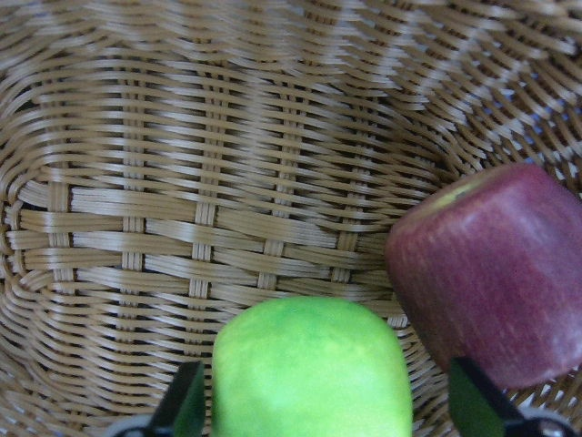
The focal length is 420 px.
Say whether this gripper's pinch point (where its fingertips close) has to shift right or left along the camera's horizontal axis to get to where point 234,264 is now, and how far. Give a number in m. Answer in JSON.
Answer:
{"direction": "left", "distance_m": 0.039}

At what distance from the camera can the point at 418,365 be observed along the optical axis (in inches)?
8.54

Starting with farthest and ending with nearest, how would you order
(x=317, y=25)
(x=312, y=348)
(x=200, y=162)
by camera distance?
(x=200, y=162), (x=317, y=25), (x=312, y=348)

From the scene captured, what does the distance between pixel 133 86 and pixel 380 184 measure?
118mm

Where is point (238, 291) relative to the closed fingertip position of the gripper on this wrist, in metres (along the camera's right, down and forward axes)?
(-0.037, -0.024, 0.037)

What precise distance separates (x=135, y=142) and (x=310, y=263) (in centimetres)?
9.5

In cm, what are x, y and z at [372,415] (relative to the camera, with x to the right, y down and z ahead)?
(2.5, 6.0, 13.0)

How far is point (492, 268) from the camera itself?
141mm

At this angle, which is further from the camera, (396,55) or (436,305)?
(396,55)

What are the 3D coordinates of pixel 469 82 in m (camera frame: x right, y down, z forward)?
(0.075, -0.058, 0.178)

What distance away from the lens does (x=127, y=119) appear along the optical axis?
0.18 metres

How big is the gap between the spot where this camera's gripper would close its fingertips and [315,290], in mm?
47

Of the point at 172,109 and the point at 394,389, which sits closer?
the point at 394,389

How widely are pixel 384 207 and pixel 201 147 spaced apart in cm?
8.9

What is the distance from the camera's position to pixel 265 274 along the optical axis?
0.648 feet

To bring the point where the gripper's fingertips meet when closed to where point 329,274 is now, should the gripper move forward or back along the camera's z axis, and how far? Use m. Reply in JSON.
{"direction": "forward", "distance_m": 0.043}

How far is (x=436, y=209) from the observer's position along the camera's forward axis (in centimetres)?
15.7

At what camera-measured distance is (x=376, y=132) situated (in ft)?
0.65

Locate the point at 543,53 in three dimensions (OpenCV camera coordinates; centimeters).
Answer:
(9.2, -6.1, 15.4)

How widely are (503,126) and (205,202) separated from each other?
5.40 inches

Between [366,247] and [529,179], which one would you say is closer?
[529,179]

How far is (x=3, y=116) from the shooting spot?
177 mm

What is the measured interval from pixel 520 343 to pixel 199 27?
167 millimetres

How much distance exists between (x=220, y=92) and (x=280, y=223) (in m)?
0.06

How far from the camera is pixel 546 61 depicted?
0.16 m

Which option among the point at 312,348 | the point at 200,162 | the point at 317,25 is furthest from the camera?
the point at 200,162

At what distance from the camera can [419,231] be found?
15.6 centimetres
